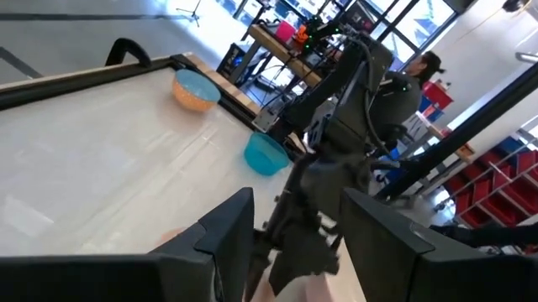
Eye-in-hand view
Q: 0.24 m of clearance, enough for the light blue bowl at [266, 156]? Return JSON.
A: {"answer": true}
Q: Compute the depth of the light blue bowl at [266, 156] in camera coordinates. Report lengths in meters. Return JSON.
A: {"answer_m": 0.637}
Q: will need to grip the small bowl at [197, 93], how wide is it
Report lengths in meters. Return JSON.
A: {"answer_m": 0.106}
